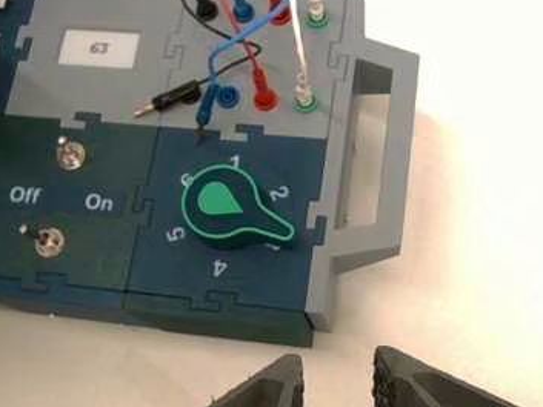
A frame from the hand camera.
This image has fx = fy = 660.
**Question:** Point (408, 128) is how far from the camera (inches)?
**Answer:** Somewhere near 14.6 in.

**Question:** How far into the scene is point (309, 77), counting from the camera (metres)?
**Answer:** Approximately 0.390 m.

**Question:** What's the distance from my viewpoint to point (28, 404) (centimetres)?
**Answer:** 43.9 cm, roughly.

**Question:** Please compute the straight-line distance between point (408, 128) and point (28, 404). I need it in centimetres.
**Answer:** Around 30.8 cm, point to point.

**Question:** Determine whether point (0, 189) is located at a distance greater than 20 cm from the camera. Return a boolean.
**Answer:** true

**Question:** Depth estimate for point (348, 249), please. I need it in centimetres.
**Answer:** It's 35.2 cm away.

